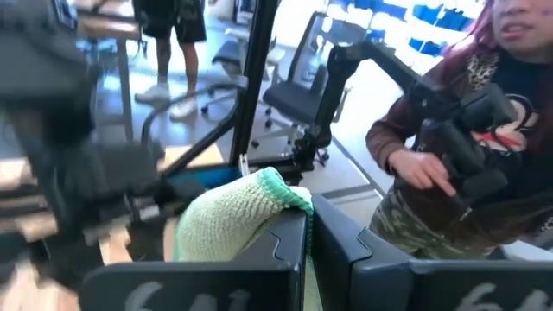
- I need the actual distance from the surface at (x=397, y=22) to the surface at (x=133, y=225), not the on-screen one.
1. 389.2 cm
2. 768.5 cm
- 1.
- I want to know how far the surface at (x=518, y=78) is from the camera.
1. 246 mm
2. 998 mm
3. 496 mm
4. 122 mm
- 3.
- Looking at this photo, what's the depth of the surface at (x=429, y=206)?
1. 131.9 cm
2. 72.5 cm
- 2.
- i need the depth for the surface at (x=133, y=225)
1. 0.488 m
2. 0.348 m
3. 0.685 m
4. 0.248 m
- 4.
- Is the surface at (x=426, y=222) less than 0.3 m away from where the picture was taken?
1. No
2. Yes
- 1.
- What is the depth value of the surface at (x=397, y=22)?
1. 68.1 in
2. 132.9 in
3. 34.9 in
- 2.
